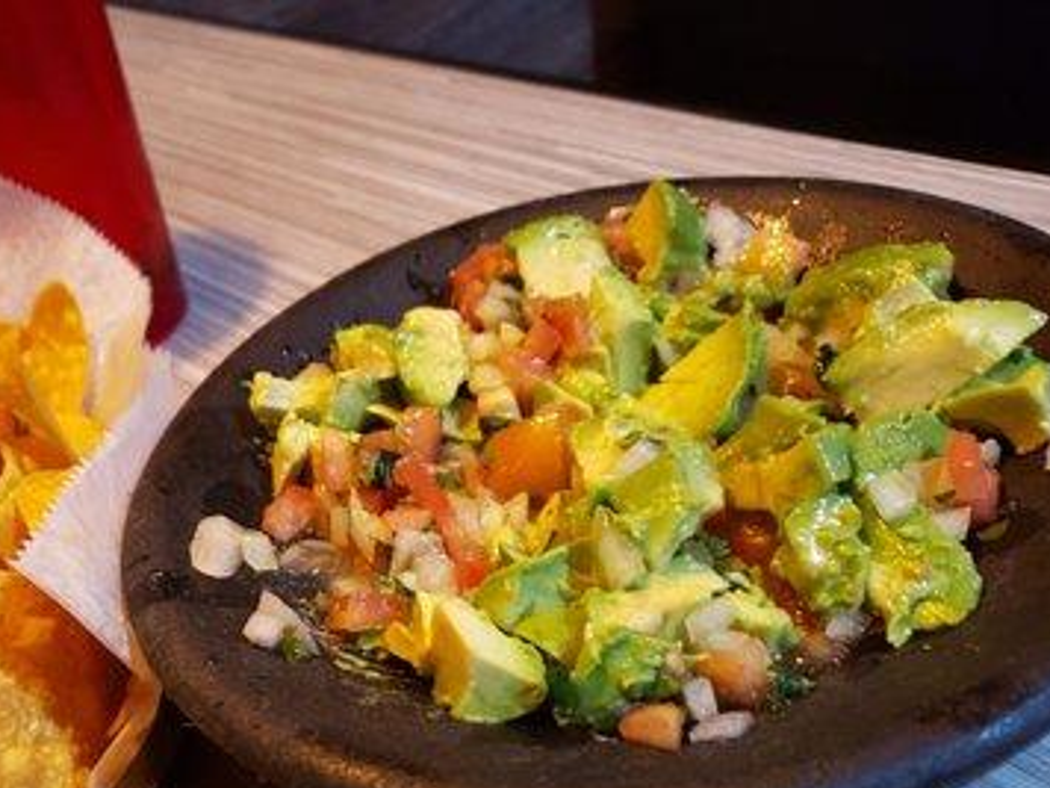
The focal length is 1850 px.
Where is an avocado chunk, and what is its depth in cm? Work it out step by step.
Position in the image: (927, 352)
Edges: (833, 391), (1039, 311)
Apparent size = √((1039 − 833)² + (391 − 311)²) = 221 px
True size ≈ 4.3 cm
Distance from the camera = focal length × true size ÷ apparent size = 1850 × 4.3 ÷ 221 = 36.0 cm
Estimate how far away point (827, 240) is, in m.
0.412
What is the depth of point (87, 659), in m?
0.419
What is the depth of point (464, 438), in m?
0.398
